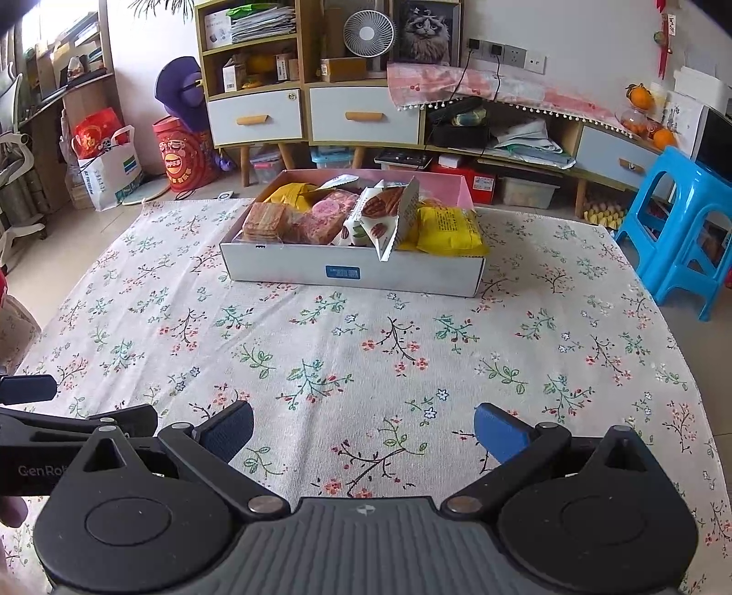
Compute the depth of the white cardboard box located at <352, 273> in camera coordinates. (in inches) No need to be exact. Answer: Somewhere near 12 in.
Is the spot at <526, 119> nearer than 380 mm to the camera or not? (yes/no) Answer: No.
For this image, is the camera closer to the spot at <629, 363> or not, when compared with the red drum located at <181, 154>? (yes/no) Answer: Yes.
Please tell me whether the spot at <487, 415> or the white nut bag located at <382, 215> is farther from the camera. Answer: The farther one is the white nut bag located at <382, 215>.
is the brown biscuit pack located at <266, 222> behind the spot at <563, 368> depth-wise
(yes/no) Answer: Yes.
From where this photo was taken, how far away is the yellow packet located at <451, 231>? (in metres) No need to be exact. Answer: It's 0.28 m away.
